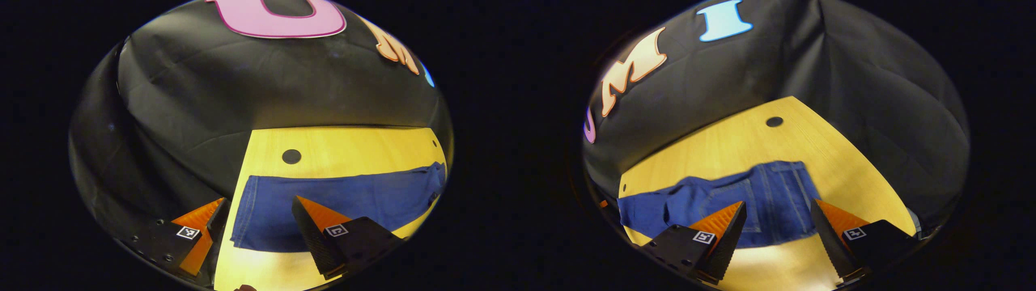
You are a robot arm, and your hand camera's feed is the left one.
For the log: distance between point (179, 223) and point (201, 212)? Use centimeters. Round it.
3 cm
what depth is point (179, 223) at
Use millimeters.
74 mm
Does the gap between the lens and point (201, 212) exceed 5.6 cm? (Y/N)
Y
